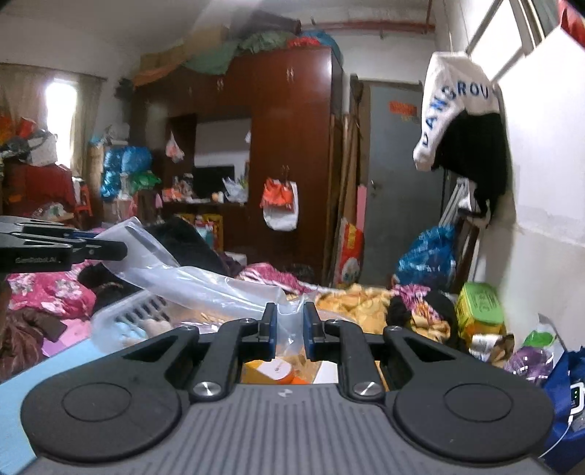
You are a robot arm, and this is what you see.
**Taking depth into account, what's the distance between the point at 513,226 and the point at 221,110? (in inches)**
around 108.7 in

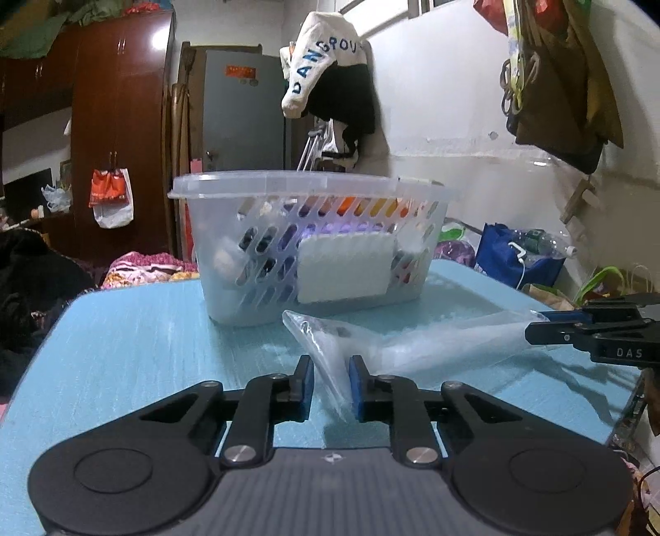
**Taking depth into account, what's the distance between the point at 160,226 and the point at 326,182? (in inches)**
around 90.9 in

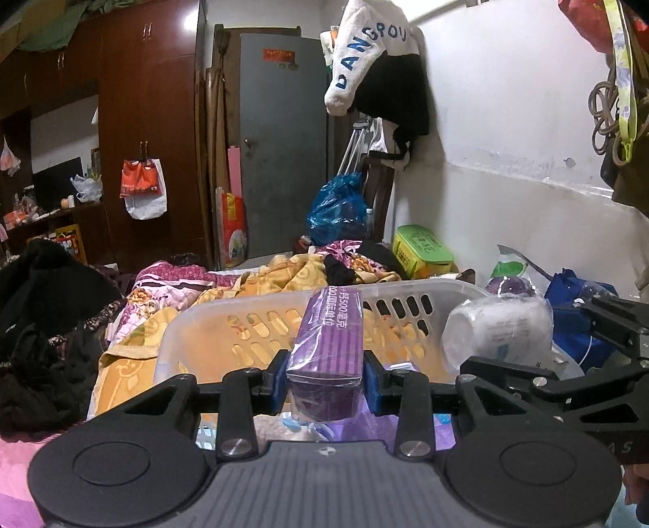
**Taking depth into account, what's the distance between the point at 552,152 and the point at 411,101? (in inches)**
around 25.4 in

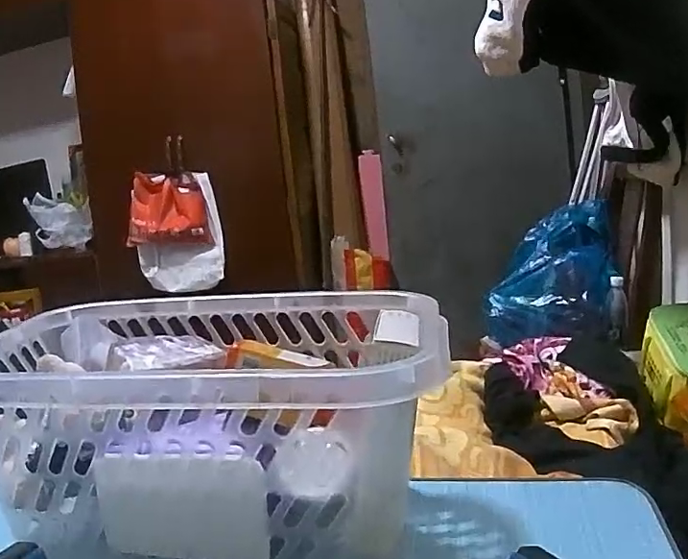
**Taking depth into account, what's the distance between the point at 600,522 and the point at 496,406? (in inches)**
around 33.3 in

